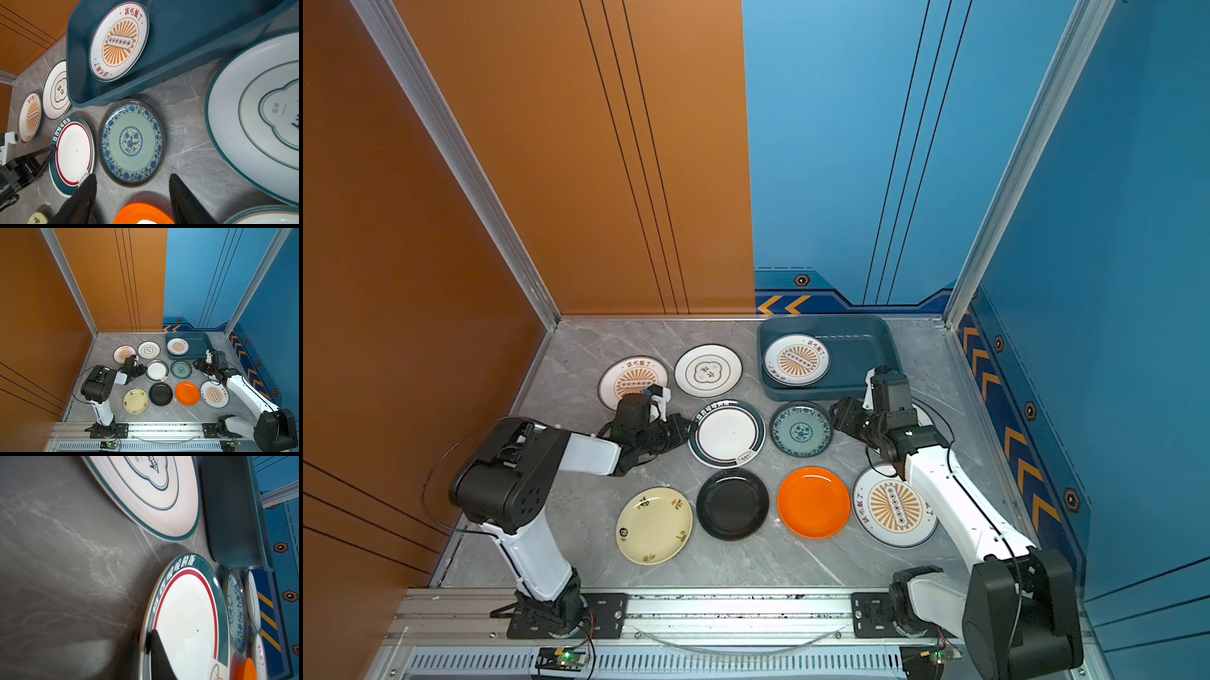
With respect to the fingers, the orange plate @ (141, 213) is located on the right.
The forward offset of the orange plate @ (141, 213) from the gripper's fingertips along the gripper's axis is 0.050 m.
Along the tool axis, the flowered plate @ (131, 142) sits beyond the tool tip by 0.133 m.
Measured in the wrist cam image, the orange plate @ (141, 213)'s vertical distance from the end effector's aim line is 0.150 m down.
